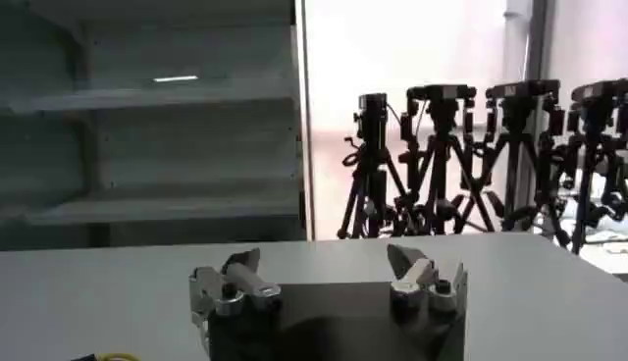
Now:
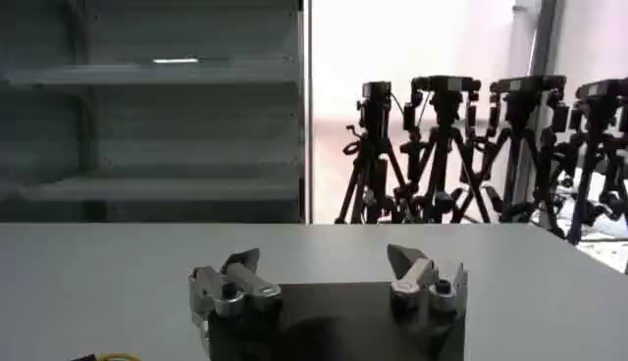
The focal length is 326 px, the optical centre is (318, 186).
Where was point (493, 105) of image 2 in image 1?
[489, 111]
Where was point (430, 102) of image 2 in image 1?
[426, 111]
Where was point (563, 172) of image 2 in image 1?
[564, 174]
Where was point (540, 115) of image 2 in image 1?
[536, 119]
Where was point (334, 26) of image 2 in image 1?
[328, 41]
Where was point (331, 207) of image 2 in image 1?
[332, 220]
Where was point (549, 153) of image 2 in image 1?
[547, 157]
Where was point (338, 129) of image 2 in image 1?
[336, 141]
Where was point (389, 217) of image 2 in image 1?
[390, 227]
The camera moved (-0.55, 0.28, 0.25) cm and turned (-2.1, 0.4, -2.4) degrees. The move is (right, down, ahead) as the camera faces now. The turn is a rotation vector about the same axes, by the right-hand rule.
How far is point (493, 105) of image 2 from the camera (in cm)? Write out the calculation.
Same point in image 1: (489, 111)
Lens distortion: small
Corrected for the turn = (489, 111) rotated by (2.1, -0.4, 2.4) degrees = (491, 106)
Shift in x = 491 − 493 = -2 px, too small to triangulate
Depth by eye ≈ 131.9 cm
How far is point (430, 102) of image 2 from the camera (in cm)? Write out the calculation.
Same point in image 1: (426, 111)
Lens distortion: small
Corrected for the turn = (426, 111) rotated by (2.1, -0.4, 2.4) degrees = (428, 103)
Shift in x = 428 − 430 = -2 px, too small to triangulate
Depth by eye ≈ 116.8 cm
